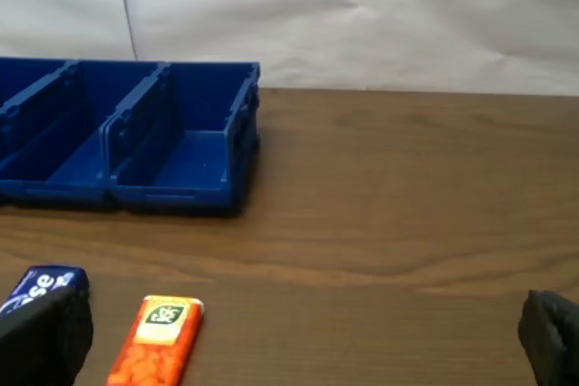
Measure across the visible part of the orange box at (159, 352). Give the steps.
True span ≈ 3.7 cm
Edge pixels: (126, 340), (186, 362)
Span in the image = sqrt((186 - 126)^2 + (362 - 340)^2) = 64 px
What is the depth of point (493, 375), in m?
0.265
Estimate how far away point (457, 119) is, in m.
0.545
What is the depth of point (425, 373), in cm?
26.5
